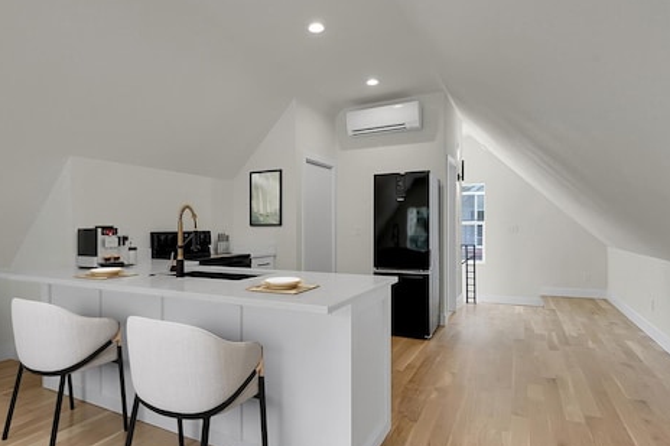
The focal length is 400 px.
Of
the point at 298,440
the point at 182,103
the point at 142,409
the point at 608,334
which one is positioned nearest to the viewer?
the point at 298,440

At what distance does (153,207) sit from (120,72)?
1.65m

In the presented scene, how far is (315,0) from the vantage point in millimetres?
2784

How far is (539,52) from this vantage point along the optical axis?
1.70 metres

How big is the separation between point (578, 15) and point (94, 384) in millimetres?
3393

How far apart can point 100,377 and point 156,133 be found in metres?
2.25

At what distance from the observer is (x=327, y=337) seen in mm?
2004

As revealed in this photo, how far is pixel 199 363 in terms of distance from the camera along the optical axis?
1.66 m

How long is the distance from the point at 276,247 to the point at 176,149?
1.65 m

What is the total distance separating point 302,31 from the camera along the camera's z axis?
3243 mm

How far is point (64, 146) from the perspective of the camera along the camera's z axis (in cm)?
331

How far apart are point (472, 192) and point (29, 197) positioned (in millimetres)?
6451

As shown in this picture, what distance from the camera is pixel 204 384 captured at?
1.68 m

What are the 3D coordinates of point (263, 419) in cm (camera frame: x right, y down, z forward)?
(-34, 91, 193)

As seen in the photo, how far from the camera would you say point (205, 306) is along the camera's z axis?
227 centimetres

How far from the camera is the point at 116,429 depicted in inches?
97.3

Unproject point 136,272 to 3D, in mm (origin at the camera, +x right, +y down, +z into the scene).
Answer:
(-1456, 351, 2888)

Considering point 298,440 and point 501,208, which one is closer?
point 298,440

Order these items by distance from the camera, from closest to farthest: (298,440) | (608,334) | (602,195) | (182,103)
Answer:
(298,440)
(602,195)
(182,103)
(608,334)

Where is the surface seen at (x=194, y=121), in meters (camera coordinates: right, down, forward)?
(-1.49, -1.07, 4.07)

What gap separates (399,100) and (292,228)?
215 centimetres

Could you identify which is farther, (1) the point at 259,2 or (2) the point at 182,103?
(2) the point at 182,103

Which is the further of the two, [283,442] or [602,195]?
[602,195]
